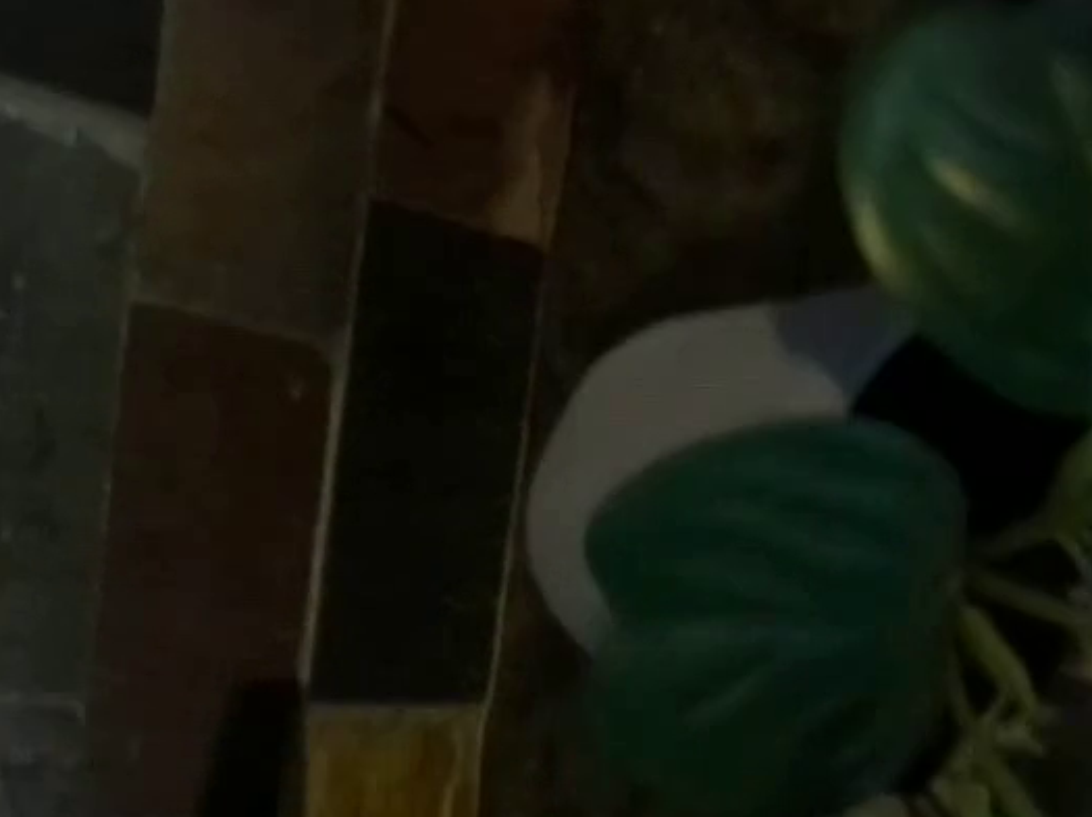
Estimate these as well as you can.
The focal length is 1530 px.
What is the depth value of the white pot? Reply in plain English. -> Close to 21.6 centimeters.
